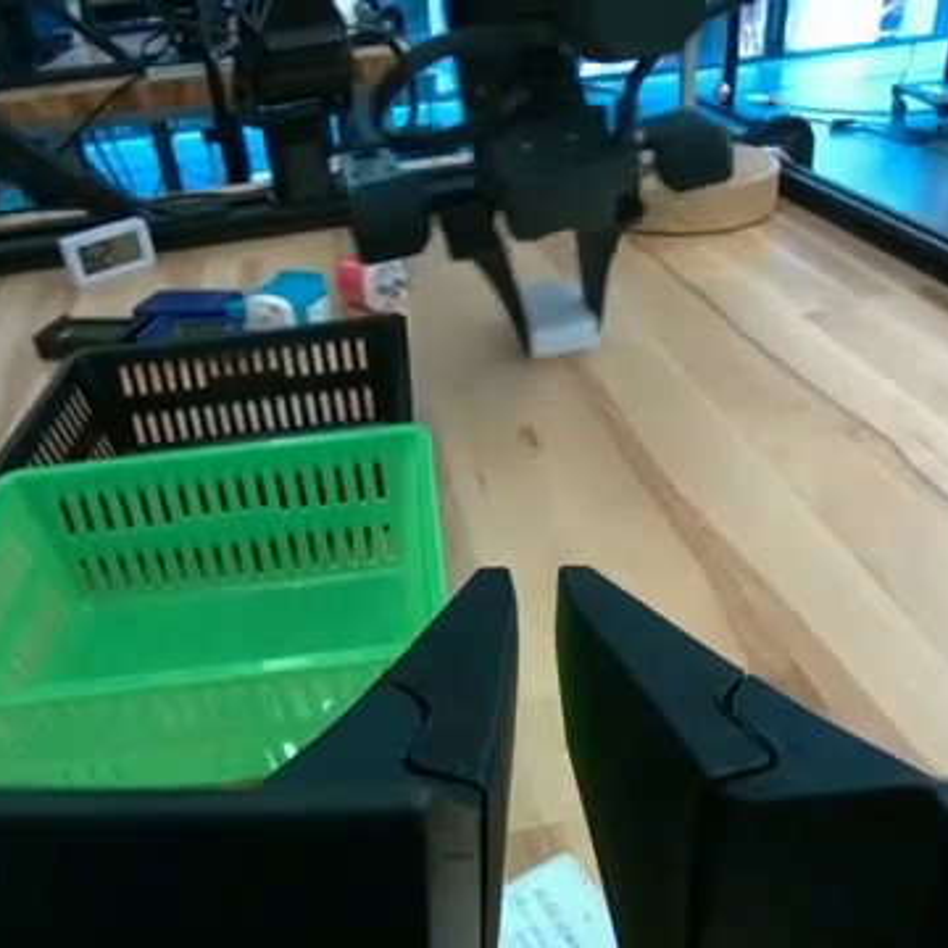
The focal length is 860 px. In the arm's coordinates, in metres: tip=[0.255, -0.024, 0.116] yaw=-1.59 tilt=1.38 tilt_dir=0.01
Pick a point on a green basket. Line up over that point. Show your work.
Green basket: at (177, 596)
Where the gripper would land: below the picture
Error right in the picture ≈ -0.135 m
Error up in the picture ≈ 0.165 m
Picture right, in the arm's axes = (cos(yaw), sin(yaw)) = (cos(-1.59), sin(-1.59)) = (-0.019, -1.000)
Picture up, in the arm's axes = (-sin(yaw), cos(yaw)) = (1.000, -0.019)
Move = error right · picture right + error up · picture up = -0.135 · (-0.019, -1.000) + 0.165 · (1.000, -0.019) = (0.168, 0.132) m
Target = tip + move = (0.255, -0.024) + (0.168, 0.132) = (0.423, 0.108) m
Distance to move = √(0.168² + 0.132²) = 0.214 m
Already lined up (within 0.02 m)? 0.214 ≥ 0.02, so no
